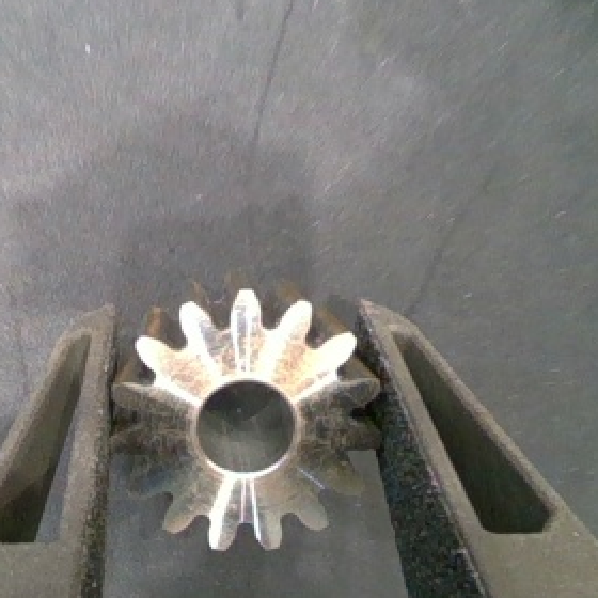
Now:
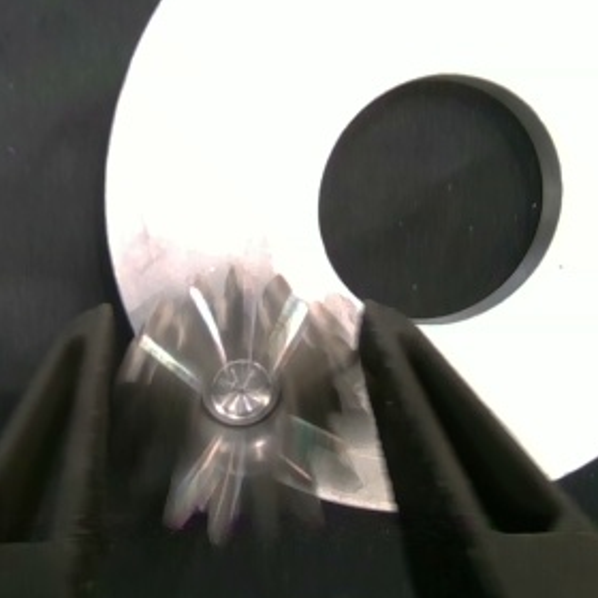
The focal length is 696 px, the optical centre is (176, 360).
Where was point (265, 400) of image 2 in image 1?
moved
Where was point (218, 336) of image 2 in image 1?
moved
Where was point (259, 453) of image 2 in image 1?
moved
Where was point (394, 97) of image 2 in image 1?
out of view
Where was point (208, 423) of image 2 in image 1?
moved
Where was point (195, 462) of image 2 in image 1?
moved
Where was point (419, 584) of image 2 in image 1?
on the gripper
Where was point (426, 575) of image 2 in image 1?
on the gripper
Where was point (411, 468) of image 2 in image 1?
on the gripper
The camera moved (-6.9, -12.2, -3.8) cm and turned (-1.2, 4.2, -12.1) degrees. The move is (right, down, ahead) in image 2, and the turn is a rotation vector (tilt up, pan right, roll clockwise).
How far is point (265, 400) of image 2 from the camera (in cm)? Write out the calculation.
Match in image 1: it moved, so can't triangulate
Estimated depth ~ 10.8 cm
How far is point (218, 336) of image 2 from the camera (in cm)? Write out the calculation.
Match in image 1: it moved, so can't triangulate
Estimated depth ~ 10.7 cm
